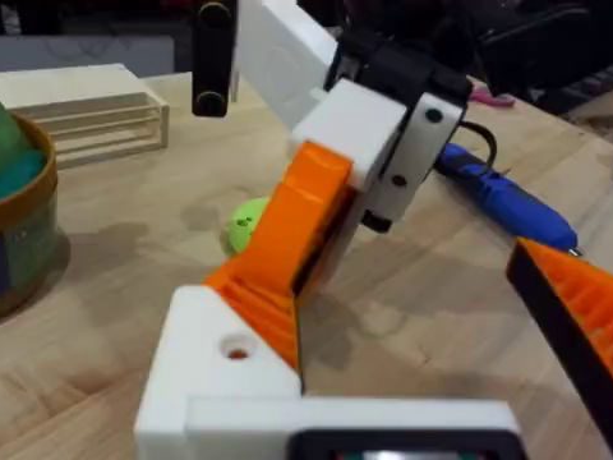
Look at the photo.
[request] How far does pixel (234,84) lie from the point of view of this shot?
[reply] approximately 33 centimetres
[request] Depth of pixel (243,225) from the viewer?
[reply] approximately 41 centimetres
[request] What's the camera depth reading for pixel (249,226)?
[reply] approximately 41 centimetres
[request] How distant is pixel (270,58) from pixel (464,307)?
[reply] approximately 28 centimetres
[request] Say the depth of pixel (165,235).
[reply] approximately 41 centimetres
[request] Depth reading at pixel (270,58)?
[reply] approximately 27 centimetres
[request] Give me the depth of pixel (464,307).
[reply] approximately 42 centimetres
[request] Quick check: how far is pixel (243,225) from pixel (234,84)?
[reply] approximately 13 centimetres
